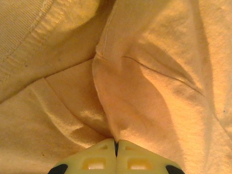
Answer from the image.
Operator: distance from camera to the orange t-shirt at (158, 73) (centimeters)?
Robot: 9.8 centimeters.
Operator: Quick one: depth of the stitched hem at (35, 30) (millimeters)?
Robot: 77 millimeters.
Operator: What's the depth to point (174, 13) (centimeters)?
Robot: 8.9 centimeters.
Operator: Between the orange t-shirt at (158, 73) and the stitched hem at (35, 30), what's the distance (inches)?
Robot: 2.8 inches.
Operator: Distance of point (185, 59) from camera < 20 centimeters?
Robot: Yes.
